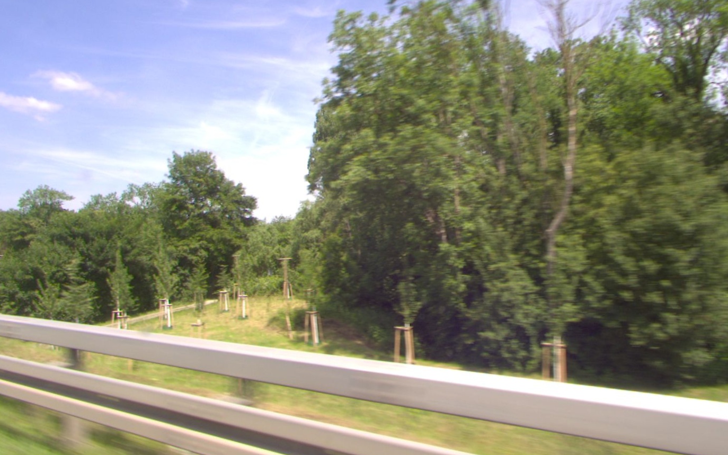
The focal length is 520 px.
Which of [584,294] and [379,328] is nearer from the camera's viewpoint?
[584,294]

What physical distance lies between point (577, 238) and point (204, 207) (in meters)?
50.0

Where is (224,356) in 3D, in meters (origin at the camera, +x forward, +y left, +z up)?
(27.78, 7.28, -6.51)

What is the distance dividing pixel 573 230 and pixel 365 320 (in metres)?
15.3

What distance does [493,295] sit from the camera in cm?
1962

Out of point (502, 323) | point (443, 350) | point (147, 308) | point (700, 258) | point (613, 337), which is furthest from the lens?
point (147, 308)

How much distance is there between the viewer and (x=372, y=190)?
28.7 metres

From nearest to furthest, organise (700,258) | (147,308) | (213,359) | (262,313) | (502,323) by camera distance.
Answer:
1. (700,258)
2. (502,323)
3. (213,359)
4. (262,313)
5. (147,308)

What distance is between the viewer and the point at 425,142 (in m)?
20.2

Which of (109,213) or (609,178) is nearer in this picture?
(609,178)

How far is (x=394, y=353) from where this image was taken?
2957 centimetres

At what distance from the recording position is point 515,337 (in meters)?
22.4

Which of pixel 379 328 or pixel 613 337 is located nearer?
pixel 613 337

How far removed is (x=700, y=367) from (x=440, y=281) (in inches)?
516

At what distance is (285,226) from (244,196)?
6651 millimetres

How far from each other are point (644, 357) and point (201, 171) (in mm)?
53675

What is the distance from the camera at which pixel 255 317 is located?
131 ft

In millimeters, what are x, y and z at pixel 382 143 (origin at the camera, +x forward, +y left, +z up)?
(23168, -873, 3572)

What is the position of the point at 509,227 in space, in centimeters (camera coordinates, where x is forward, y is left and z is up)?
(2050, -586, 0)

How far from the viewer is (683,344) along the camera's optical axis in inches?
672

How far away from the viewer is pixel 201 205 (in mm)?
63548

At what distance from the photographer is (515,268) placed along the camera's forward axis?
2186 cm

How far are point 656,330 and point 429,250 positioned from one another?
18955 mm
